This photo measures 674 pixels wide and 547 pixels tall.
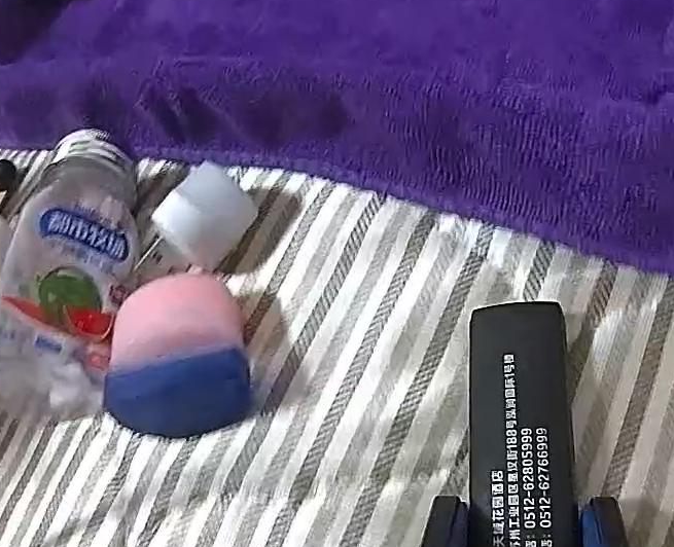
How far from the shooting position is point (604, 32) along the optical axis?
0.586 feet

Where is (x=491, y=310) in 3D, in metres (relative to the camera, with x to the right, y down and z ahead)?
(0.033, 0.008, 0.133)

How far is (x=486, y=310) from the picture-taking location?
13.3 cm

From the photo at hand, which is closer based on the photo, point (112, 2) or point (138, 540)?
point (138, 540)

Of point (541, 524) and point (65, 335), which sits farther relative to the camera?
point (65, 335)

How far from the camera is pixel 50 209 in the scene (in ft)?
0.53

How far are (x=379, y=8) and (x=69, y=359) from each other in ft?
0.50

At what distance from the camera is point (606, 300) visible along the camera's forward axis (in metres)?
0.14

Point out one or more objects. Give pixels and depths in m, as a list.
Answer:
- pink-and-blue sponge (180, 356): 0.140 m

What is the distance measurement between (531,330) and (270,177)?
0.09 m

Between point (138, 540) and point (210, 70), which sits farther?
point (210, 70)

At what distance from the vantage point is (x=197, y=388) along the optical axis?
0.14 meters

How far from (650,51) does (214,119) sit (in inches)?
5.14

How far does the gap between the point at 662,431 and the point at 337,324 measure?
0.260 feet

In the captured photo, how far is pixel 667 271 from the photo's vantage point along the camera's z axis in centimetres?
13.1

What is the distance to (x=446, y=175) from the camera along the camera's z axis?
0.492 feet

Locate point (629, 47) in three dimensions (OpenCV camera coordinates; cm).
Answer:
(8.5, -7.3, 17.2)

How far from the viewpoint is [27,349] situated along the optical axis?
14.1cm
